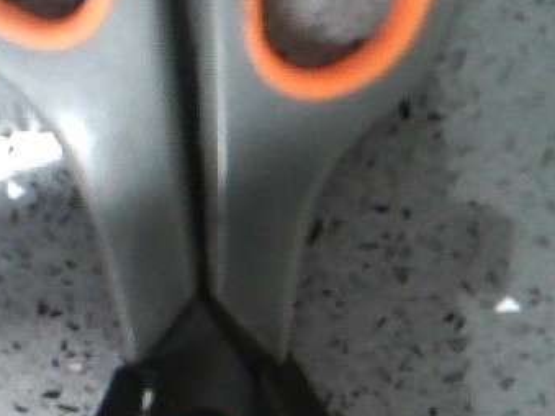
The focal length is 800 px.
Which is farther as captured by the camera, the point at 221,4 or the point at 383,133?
the point at 383,133

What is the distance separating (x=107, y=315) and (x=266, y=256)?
0.100 feet

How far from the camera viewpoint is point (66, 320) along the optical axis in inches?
4.67

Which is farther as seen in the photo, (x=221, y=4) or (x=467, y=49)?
(x=467, y=49)

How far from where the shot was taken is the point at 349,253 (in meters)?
0.121

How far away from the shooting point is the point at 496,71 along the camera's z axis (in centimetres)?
11.6

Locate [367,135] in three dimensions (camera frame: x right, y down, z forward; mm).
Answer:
(13, -10, 115)

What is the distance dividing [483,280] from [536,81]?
0.099 feet

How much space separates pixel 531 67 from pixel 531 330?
0.040m

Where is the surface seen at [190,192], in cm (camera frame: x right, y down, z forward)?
(-1.1, -0.2, 10.1)

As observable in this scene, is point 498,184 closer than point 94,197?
No

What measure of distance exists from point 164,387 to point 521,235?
5.7 cm

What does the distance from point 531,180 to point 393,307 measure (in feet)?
0.089

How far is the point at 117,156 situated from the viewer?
0.317 ft

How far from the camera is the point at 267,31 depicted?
10.2 cm

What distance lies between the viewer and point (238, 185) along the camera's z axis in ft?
0.326

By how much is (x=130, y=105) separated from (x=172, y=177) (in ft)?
0.034

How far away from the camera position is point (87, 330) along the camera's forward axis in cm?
11.9

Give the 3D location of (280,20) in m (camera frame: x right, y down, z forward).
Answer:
(0.000, -0.024, 0.102)

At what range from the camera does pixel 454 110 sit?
0.117 metres

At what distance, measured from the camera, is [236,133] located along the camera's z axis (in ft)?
0.320
